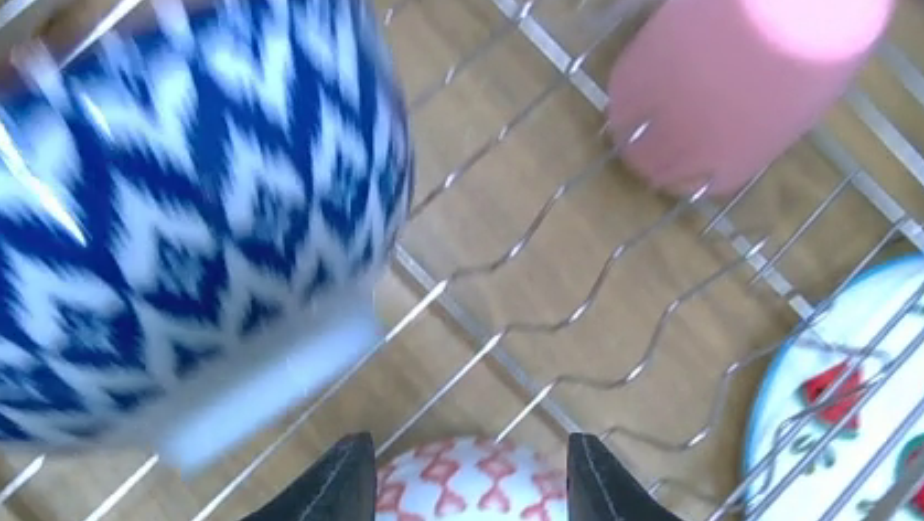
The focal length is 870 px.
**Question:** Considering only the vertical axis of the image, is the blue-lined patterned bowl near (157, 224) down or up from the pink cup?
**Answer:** down

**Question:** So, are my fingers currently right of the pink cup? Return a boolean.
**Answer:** false

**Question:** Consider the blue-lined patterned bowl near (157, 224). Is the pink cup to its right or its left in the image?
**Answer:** right

